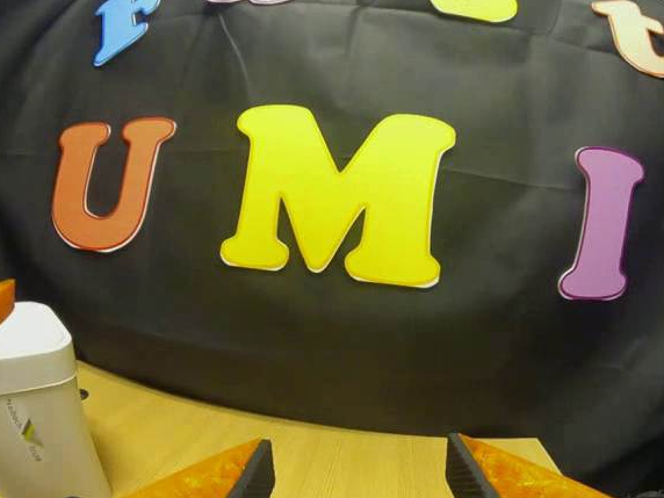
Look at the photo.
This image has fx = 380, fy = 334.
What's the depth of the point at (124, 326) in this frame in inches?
approximately 26.5 inches

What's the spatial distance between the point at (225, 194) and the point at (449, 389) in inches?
approximately 22.2 inches

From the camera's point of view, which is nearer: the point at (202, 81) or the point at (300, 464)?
the point at (300, 464)

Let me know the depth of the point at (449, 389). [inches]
approximately 24.3 inches

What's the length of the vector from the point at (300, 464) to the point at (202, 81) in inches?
approximately 32.2 inches

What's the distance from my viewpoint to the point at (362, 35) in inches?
approximately 23.9 inches

